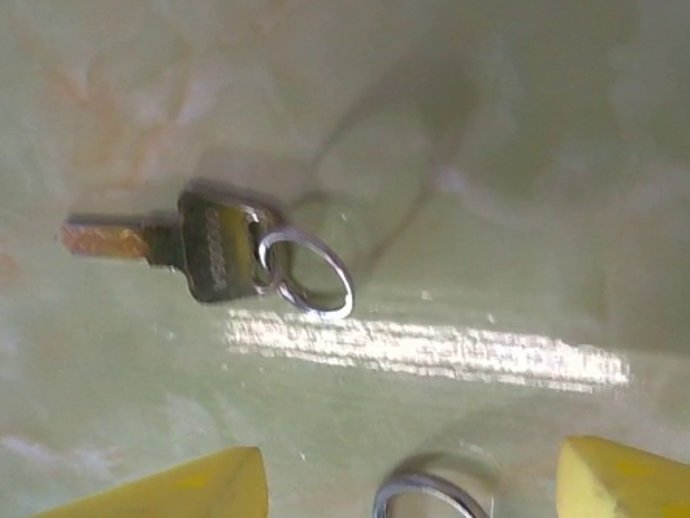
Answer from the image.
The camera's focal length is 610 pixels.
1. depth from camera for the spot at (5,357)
0.161 m
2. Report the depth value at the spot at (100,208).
0.130 m
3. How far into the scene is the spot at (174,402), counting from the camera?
0.148 m
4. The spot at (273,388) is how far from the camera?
0.135 m
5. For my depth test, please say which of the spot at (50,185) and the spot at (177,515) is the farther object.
The spot at (50,185)
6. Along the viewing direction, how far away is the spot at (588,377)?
0.109 m
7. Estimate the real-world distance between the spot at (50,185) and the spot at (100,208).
0.012 m
